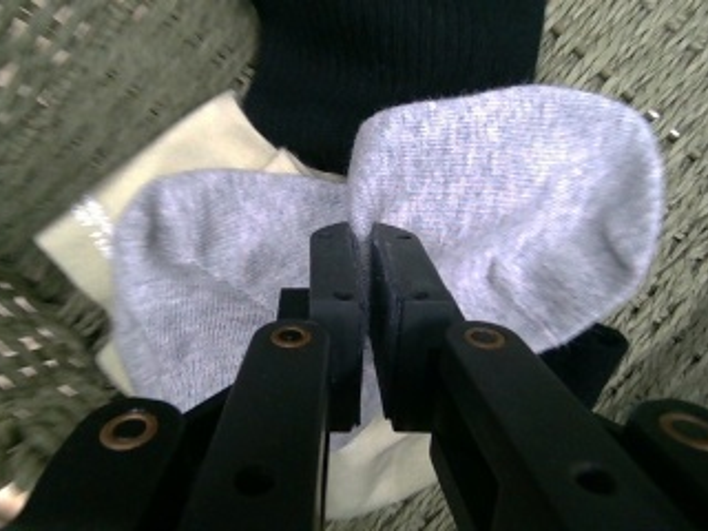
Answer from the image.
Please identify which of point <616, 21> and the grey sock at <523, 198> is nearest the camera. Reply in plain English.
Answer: The grey sock at <523, 198>, by the look of it.
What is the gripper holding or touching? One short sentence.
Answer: The gripper is pinching a light grey knitted fabric item, likely a sock.
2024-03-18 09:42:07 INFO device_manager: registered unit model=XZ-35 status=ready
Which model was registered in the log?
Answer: Model XZ-35
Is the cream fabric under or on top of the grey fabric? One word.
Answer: Under
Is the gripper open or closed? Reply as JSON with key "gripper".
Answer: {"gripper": "closed"}
